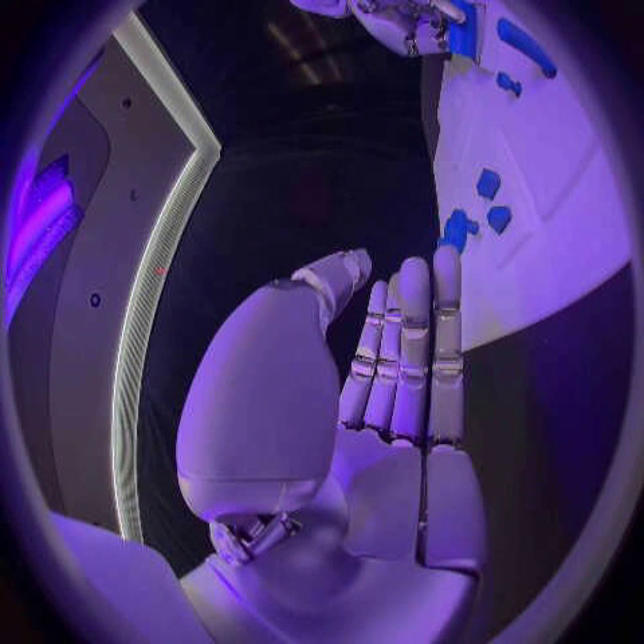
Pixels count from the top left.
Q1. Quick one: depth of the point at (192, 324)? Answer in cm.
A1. Roughly 101.7 centimeters.

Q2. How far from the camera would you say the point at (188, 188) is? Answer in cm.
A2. The point at (188, 188) sits about 147.4 centimeters away.

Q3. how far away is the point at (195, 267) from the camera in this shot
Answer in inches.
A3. Its depth is about 45.0 inches.

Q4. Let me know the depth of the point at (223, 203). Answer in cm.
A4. Roughly 121.5 centimeters.

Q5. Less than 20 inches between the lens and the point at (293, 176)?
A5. nope

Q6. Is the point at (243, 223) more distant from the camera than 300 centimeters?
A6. nope

